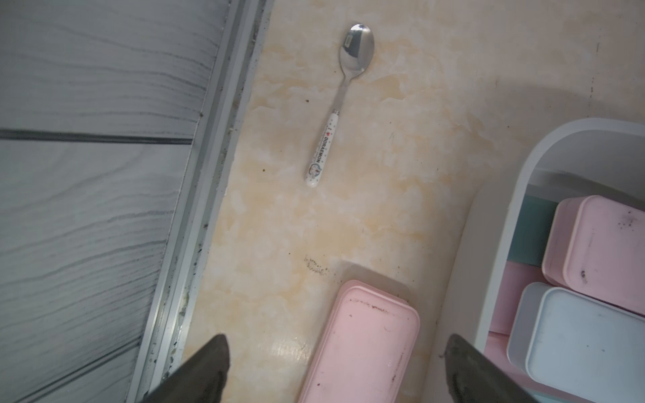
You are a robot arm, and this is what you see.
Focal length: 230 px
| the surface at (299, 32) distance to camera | 10.3 inches |
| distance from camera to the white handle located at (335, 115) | 10.0 inches |
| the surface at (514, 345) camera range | 9.0 inches |
